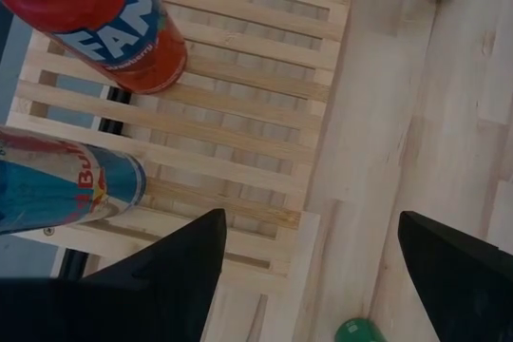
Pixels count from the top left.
- TCP approach offset of the blue Red Bull can at x=59, y=190: 4.1 cm.
- the blue Red Bull can at x=59, y=190 offset left or right of the gripper: Left 12.5 cm.
